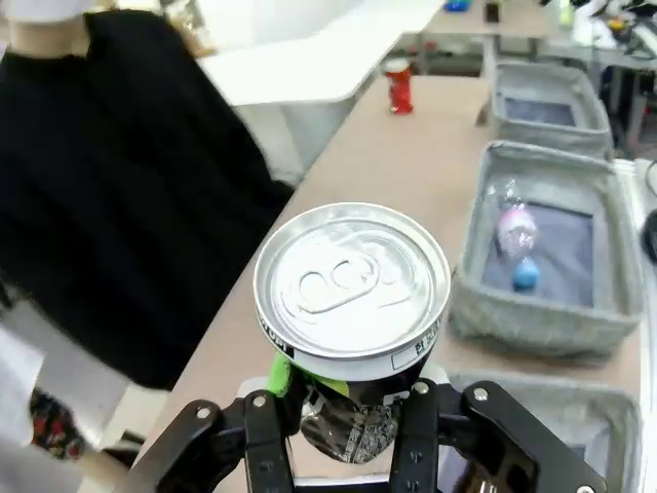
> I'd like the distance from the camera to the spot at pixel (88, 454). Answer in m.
0.785 m.
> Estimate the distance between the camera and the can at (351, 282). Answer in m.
Close to 0.105 m.
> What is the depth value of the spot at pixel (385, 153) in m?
Roughly 0.716 m.
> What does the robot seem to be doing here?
Gripping a drink can
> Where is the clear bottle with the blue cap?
The bottle is in a grey fabric bin on the table.
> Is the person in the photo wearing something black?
Yes, the person is wearing a black top.
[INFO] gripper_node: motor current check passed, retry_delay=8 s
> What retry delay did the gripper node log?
8 s
